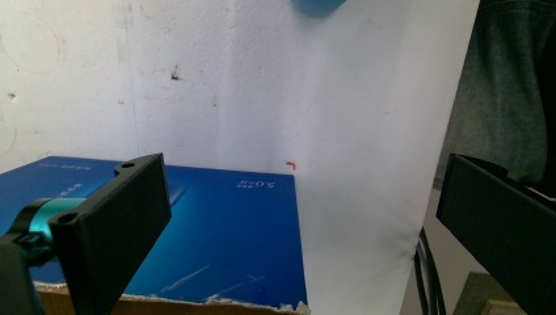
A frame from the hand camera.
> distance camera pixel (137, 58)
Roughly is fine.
It's about 25 centimeters away.
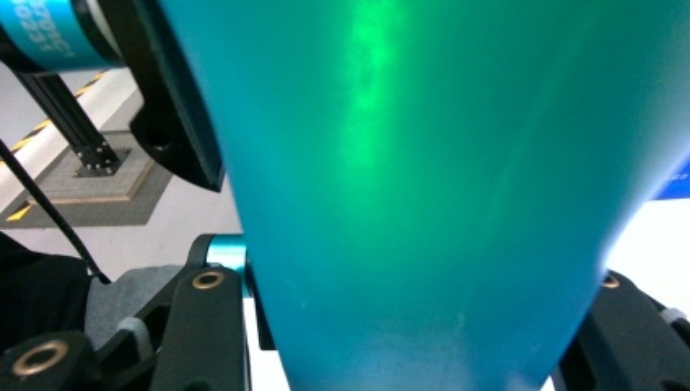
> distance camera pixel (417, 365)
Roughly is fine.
It's about 6 centimeters away.
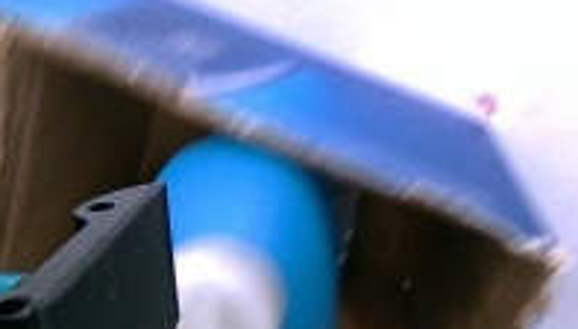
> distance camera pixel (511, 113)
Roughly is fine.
It's about 31 centimeters away.
